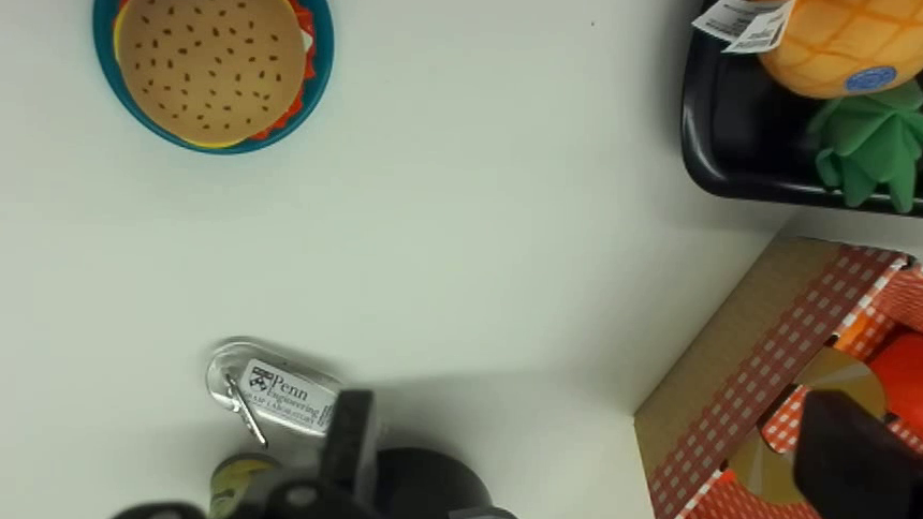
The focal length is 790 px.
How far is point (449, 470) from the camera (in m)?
0.451
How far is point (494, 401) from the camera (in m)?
0.471
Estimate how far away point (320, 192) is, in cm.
39.0
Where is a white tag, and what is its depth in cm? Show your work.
Location: (745, 23)
Edges: (692, 21), (784, 26)
Apparent size = √((784 - 692)² + (26 - 21)²) = 92 px
True size ≈ 3.5 cm
Distance = focal length × true size / apparent size = 790 × 3.5 / 92 = 30.1 cm
